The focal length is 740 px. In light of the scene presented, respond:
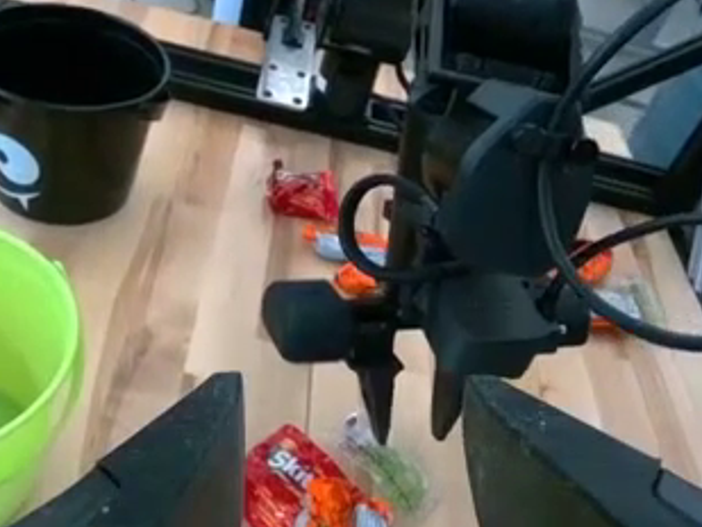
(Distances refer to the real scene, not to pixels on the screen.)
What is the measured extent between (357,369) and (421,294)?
0.185ft

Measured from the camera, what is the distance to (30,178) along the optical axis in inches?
19.91

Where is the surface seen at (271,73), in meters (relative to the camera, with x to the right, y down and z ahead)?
(-0.082, -0.194, 0.752)

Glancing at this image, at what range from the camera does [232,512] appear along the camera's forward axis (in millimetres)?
93

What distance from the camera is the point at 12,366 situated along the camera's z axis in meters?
0.417

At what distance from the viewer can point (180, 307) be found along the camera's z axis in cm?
52.3

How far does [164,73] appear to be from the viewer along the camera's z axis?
0.521 metres

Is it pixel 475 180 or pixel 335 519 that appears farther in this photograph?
pixel 335 519

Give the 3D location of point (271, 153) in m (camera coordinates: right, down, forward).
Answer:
(-0.076, -0.103, 0.691)

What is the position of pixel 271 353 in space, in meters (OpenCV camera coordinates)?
(-0.057, 0.063, 0.518)

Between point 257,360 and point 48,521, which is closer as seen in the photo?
point 48,521

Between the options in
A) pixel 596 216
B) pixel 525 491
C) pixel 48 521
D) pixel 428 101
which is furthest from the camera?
pixel 596 216

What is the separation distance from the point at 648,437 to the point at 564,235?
12.20 inches

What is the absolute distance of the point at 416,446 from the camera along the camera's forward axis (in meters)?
0.496

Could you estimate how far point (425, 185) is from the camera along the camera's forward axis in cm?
36.0

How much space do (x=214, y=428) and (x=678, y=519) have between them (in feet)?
0.155

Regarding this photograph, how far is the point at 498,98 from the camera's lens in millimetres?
327

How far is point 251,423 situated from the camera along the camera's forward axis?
471 millimetres

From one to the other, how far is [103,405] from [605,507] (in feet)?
1.390

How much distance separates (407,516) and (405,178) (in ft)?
0.689

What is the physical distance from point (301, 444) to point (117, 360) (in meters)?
0.133

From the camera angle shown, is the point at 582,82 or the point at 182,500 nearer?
the point at 182,500

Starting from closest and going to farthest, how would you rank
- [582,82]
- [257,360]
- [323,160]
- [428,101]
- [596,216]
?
[582,82] → [428,101] → [257,360] → [323,160] → [596,216]
